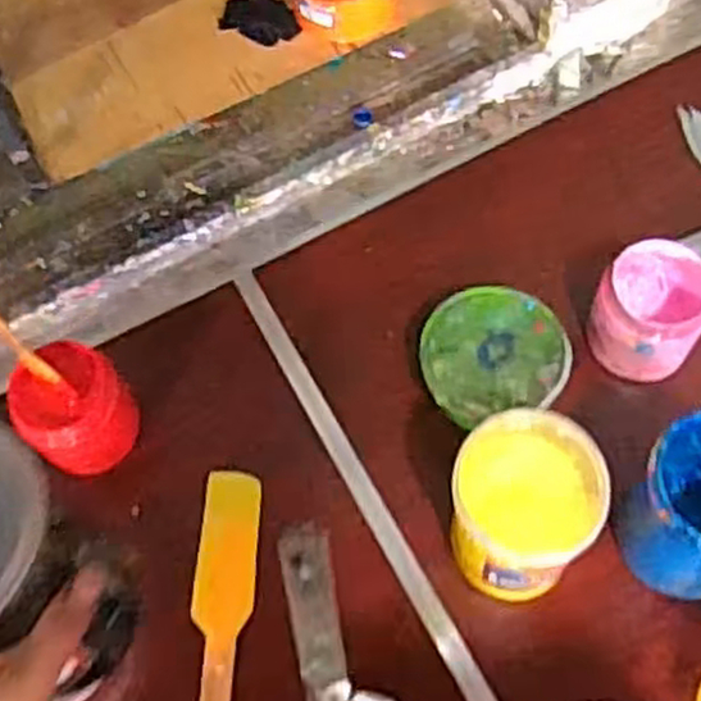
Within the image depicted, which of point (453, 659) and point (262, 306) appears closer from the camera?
point (453, 659)

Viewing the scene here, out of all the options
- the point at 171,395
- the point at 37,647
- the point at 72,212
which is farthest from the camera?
the point at 72,212

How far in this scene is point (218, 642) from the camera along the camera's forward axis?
0.754m

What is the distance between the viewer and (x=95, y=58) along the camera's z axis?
1.708m

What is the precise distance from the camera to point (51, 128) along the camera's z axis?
1.657 meters

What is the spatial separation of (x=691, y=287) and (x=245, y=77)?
111.9 centimetres

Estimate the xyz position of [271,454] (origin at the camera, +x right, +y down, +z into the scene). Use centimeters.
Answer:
(-6.7, 8.5, 81.6)

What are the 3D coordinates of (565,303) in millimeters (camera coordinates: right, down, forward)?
(191, -44, 867)

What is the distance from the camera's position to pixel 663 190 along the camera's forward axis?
891 mm

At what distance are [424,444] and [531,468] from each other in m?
0.133

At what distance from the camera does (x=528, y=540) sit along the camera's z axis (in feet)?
2.373

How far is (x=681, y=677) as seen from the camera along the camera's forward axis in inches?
29.10

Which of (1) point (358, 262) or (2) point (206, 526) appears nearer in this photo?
(2) point (206, 526)

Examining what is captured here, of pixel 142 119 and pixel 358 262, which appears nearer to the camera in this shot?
pixel 358 262

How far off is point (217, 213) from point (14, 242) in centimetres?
33.7

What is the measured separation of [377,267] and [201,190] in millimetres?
784

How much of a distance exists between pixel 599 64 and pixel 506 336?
46.78 inches

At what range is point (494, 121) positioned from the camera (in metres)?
1.784

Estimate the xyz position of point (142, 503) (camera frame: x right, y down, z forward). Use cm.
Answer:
(-17.0, 12.3, 80.3)

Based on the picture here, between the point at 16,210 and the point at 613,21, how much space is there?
112.3 centimetres

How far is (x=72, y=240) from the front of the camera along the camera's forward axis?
1.579 metres

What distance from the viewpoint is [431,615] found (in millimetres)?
758

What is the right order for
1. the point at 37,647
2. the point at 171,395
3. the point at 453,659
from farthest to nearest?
the point at 171,395, the point at 453,659, the point at 37,647
